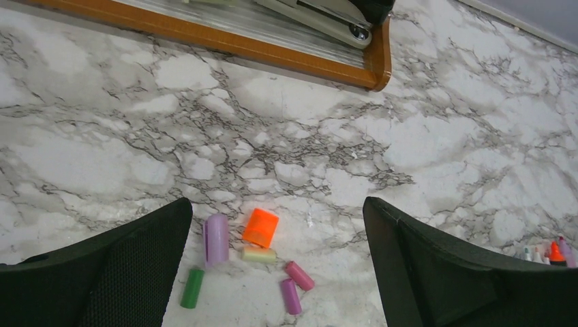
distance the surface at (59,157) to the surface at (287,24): 26.6 cm
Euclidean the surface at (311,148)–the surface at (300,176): 3.6 cm
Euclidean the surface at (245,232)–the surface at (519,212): 41.4 cm
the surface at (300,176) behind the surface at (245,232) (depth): 4.4 cm
